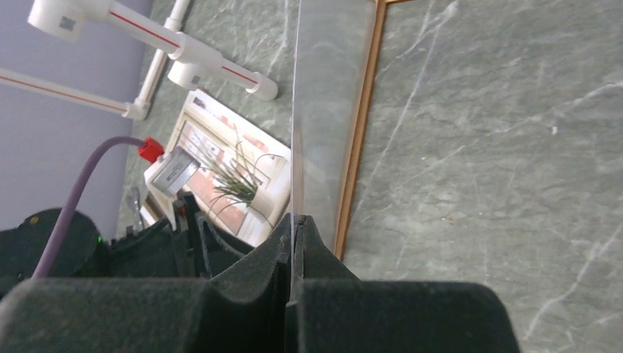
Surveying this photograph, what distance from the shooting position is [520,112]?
35.3 centimetres

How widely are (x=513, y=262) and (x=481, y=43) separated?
239 millimetres

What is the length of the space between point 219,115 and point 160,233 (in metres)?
0.347

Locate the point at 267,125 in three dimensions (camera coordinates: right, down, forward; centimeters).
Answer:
(-7.2, -8.3, 56.4)

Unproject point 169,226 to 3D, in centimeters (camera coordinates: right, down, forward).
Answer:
(-13.6, 4.8, 33.2)

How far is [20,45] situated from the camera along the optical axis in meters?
0.682

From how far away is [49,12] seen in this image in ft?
0.998

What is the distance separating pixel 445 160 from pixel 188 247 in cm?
28.9

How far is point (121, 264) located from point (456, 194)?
13.43 inches

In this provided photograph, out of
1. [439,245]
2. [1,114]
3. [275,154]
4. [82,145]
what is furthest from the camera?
[82,145]

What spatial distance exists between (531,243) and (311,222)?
0.299 meters

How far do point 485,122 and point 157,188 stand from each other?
1.114 ft

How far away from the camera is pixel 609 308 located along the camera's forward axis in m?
0.293

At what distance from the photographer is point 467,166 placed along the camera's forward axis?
376 millimetres

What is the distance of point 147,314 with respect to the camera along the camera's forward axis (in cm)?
3.1

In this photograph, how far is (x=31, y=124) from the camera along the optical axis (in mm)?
698

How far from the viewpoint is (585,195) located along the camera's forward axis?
31.3 centimetres

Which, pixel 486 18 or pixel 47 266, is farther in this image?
pixel 486 18

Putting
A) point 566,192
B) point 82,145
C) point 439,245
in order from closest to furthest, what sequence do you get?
1. point 566,192
2. point 439,245
3. point 82,145

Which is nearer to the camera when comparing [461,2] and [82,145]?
[461,2]

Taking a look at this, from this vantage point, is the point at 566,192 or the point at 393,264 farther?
the point at 393,264

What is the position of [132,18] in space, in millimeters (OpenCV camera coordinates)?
(-186, -163, 356)

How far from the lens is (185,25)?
0.757 m
